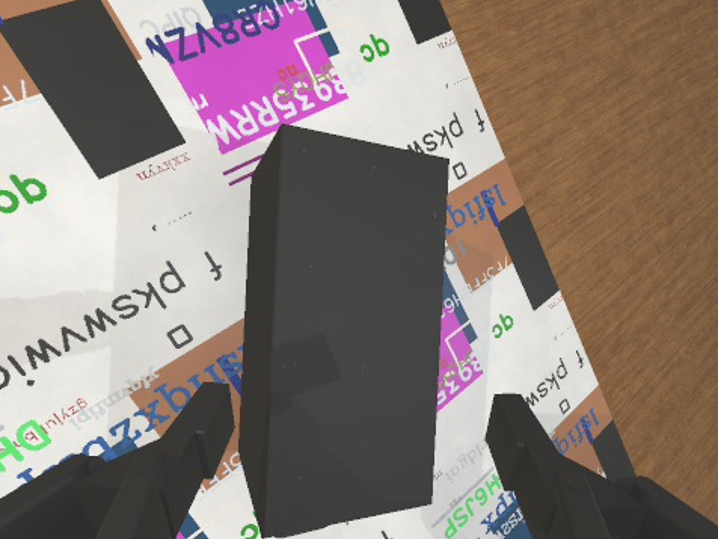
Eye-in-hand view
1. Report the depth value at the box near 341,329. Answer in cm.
Roughly 15.0 centimetres.
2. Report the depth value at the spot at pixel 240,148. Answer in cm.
Roughly 21.6 centimetres.
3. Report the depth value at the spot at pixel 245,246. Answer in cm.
Roughly 21.5 centimetres.
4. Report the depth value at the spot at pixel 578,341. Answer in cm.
Roughly 31.6 centimetres.
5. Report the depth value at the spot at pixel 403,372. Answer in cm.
Roughly 16.1 centimetres.
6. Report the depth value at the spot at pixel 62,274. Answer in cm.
Roughly 18.3 centimetres.
